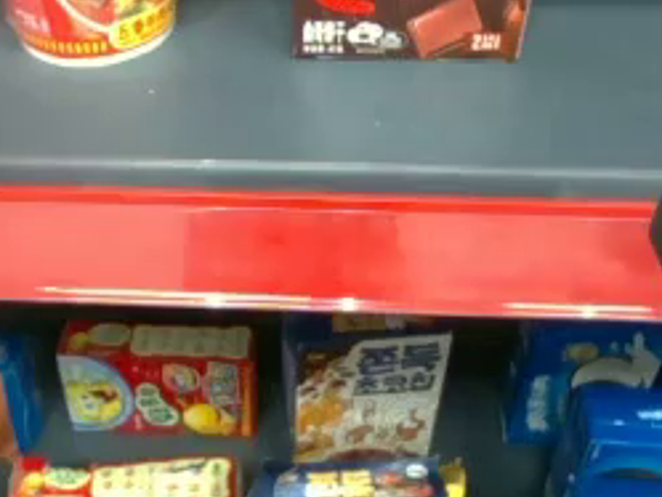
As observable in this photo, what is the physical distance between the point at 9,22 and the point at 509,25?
20.9cm

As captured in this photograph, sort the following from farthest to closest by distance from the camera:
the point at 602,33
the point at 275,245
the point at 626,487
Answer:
1. the point at 626,487
2. the point at 602,33
3. the point at 275,245

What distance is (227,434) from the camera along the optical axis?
0.655 m

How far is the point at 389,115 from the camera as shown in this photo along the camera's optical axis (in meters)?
0.323

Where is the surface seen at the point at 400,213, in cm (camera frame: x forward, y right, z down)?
(29.3, 2.2, -1.1)

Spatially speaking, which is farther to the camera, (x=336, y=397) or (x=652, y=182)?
(x=336, y=397)

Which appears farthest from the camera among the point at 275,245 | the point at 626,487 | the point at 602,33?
the point at 626,487

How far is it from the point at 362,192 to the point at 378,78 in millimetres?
64

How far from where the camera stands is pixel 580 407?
1.845 ft

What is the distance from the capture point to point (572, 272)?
30.5cm

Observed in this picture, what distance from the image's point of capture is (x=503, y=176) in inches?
11.68

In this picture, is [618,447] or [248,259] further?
[618,447]

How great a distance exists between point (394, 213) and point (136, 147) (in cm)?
9.4

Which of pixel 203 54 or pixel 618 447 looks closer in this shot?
pixel 203 54

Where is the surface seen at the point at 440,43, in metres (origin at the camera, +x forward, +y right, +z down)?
(0.346, 0.042, -0.080)

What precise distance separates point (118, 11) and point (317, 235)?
0.123 m

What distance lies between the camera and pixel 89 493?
0.540 m

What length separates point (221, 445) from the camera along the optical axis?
0.648 meters

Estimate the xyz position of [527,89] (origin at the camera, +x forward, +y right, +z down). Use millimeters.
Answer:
(337, 73, -60)

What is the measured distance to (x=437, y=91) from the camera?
33.5 cm

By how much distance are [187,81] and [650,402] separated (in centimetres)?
37.3

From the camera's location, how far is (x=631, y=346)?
2.045 feet

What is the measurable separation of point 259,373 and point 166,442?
89 mm
